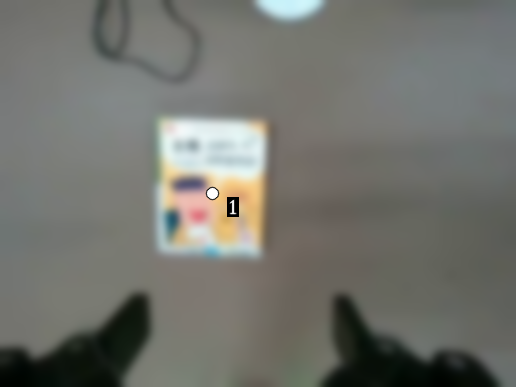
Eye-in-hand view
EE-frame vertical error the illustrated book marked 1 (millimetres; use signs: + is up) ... +9
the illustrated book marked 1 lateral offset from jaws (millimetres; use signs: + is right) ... -79
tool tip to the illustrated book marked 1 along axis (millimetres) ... 383
